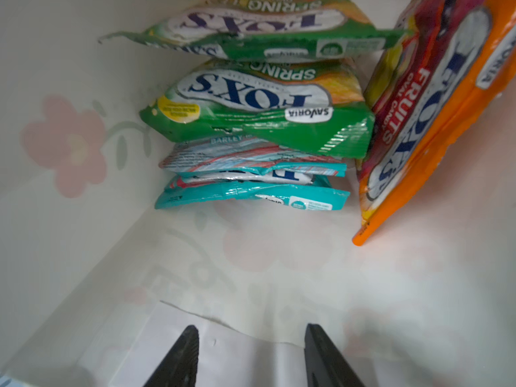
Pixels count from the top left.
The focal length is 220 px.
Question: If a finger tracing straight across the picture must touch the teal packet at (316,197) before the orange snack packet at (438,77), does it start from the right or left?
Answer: left

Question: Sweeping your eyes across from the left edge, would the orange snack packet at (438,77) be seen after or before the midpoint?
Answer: after

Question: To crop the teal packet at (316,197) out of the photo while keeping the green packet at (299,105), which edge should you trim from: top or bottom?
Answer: bottom

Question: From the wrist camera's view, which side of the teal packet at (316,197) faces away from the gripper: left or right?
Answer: right

